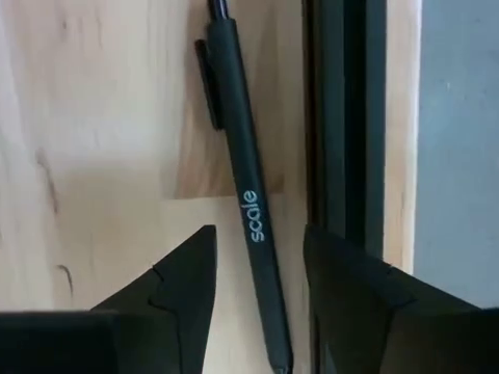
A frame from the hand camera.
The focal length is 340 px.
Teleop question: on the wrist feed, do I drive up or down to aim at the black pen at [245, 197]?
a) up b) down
a)
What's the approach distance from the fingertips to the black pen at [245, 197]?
1.0 cm.
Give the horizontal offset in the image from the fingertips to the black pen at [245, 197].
0.7 cm left.
